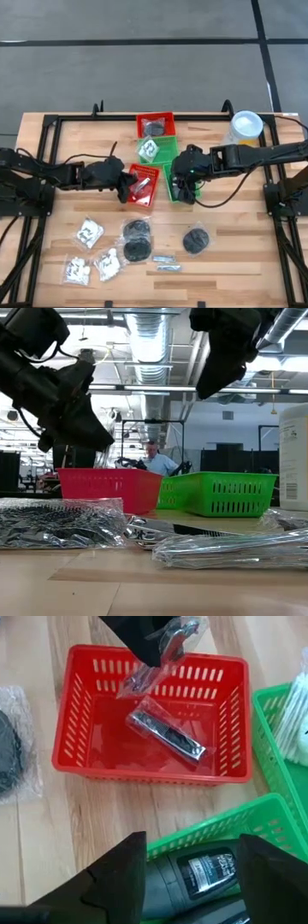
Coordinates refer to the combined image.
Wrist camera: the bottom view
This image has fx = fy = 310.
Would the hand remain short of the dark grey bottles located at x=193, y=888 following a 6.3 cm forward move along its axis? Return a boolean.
true
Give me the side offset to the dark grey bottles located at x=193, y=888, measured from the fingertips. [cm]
right: 1.1
